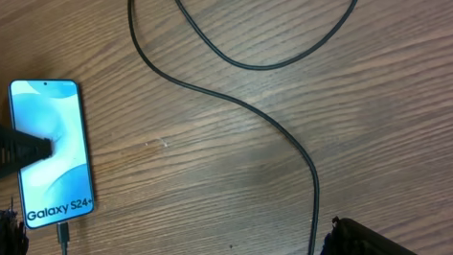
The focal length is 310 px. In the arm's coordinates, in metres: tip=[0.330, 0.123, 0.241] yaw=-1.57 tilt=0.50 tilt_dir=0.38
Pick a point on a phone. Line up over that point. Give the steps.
Phone: at (44, 100)
Where the gripper would land: (230, 158)
Offset right in the image: about -0.211 m
Offset up in the image: about 0.065 m
Image right, in the arm's axes = (cos(yaw), sin(yaw)) = (cos(-1.57), sin(-1.57)) = (0.001, -1.000)
Image up, in the arm's axes = (-sin(yaw), cos(yaw)) = (1.000, 0.001)
Move = offset right * image right + offset up * image up = -0.211 * (0.001, -1.000) + 0.065 * (1.000, 0.001) = (0.065, 0.211) m
Target = tip + move = (0.330, 0.123) + (0.065, 0.211) = (0.395, 0.334) m
Distance to move = sqrt(0.065^2 + 0.211^2) = 0.221 m
Lined up before moving (within 0.02 m)? 0.221 >= 0.02, so no
